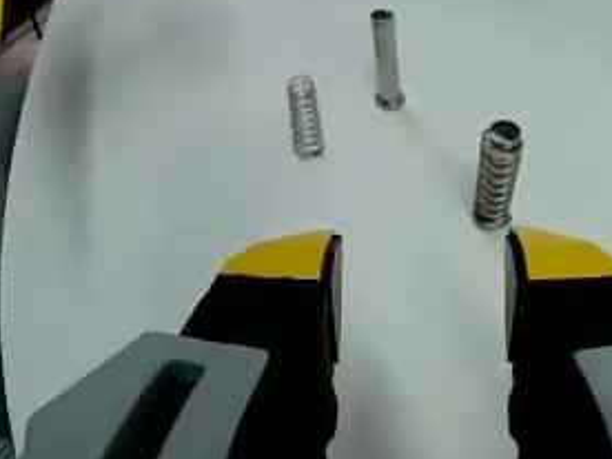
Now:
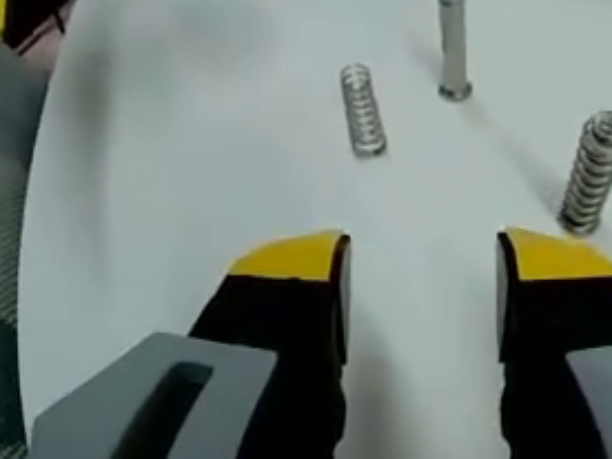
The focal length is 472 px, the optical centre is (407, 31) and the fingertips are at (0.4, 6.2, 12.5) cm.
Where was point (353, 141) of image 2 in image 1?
[296, 143]
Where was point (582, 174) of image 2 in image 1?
[486, 176]
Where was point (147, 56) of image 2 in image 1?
[124, 61]
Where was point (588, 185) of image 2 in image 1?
[493, 186]
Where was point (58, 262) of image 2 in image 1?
[40, 263]
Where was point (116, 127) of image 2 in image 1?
[96, 132]
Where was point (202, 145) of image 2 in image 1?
[171, 146]
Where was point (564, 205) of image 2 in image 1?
[475, 204]
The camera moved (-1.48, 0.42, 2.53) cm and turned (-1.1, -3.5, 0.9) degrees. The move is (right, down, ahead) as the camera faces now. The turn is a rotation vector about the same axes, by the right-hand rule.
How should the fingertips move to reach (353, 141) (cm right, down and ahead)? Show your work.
In image 1: (296, 143)
Lens distortion: too large to triangulate
Depth by eye: about 21.1 cm
Right of the camera = (x - centre x) * depth / focal length = (353 - 407) * 21.1 / 472 = -2.4 cm
Down from the camera = (y - centre y) * depth / focal length = (141 - 31) * 21.1 / 472 = 4.9 cm
From the fingertips = (right, down, depth) - fingertips = (-2.4, 4.9, 21.1) - (0.4, 6.2, 12.5) = (-2.8, -1.3, 8.6) cm
Would the fingertips close on that exact spot? no
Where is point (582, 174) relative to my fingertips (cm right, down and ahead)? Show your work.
In image 1: (486, 176)
Lens distortion: too large to triangulate
Depth by eye: about 15.0 cm
Right of the camera: about 6.0 cm
Down from the camera: about 4.9 cm
From the fingertips = (right, down, depth) - fingertips = (6.0, 4.9, 15.0) - (0.4, 6.2, 12.5) = (5.6, -1.3, 2.5) cm
Would the fingertips close on that exact spot? no
